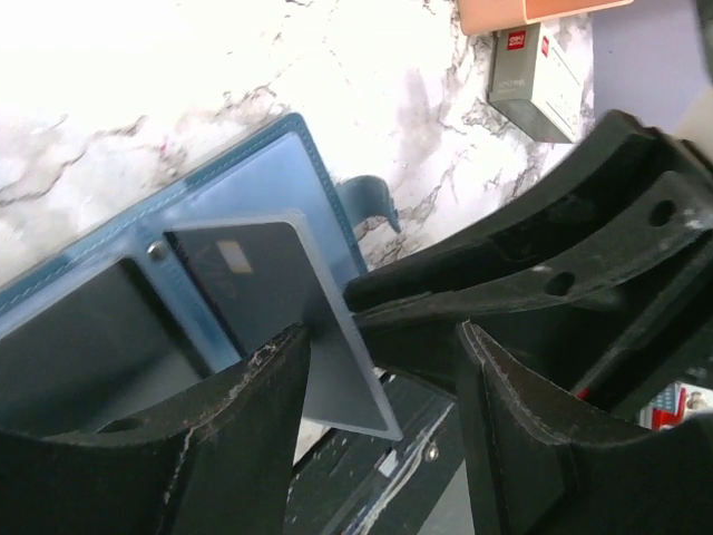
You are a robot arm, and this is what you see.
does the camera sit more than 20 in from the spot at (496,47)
no

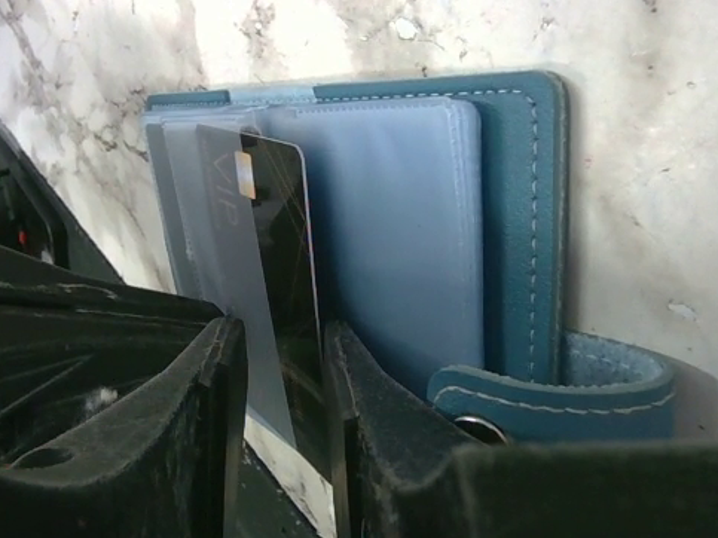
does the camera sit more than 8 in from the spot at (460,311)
no

